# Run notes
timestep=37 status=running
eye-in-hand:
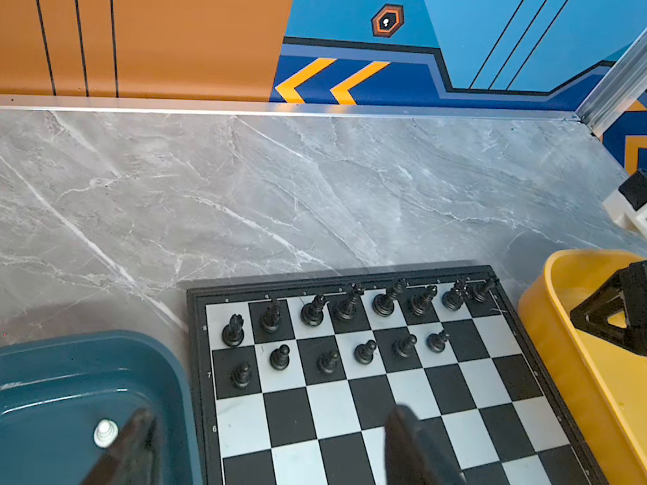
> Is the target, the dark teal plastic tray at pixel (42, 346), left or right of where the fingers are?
Left.
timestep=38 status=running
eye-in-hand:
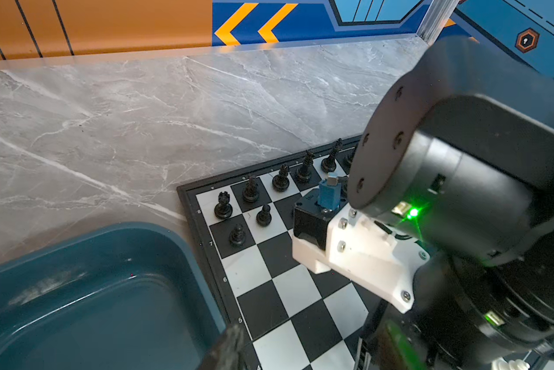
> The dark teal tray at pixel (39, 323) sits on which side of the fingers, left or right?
Left.
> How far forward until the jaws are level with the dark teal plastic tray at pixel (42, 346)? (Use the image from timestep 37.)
About 14.7 cm.
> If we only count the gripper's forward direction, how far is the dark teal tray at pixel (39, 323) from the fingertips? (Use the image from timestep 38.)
About 9.2 cm.
